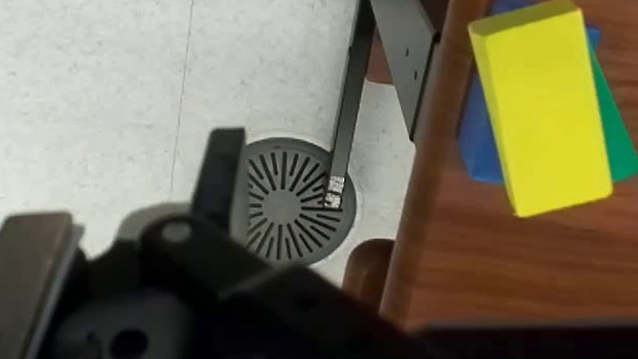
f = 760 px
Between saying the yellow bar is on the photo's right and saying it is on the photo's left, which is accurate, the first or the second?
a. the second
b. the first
b.
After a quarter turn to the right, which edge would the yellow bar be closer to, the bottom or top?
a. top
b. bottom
b.
